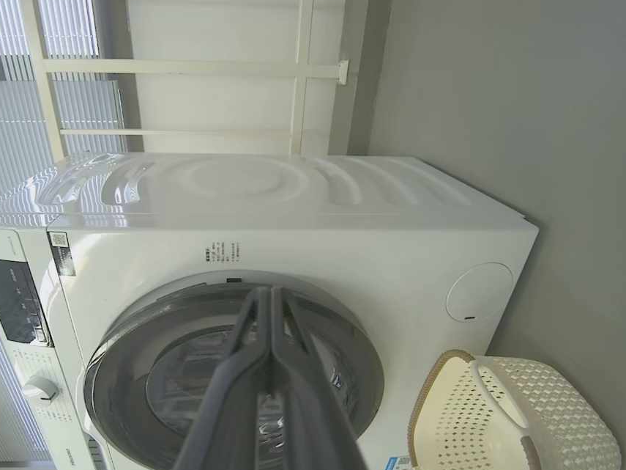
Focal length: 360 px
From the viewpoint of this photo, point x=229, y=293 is forty-two centimetres away.
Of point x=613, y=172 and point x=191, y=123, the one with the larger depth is point x=191, y=123.
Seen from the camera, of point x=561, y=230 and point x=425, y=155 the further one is point x=425, y=155.
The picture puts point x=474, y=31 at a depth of sixty-eight centimetres.
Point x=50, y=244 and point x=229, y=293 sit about twenty-three centimetres from each other.
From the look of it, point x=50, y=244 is forty centimetres from the camera.
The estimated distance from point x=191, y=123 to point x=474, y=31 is seventy-six centimetres.
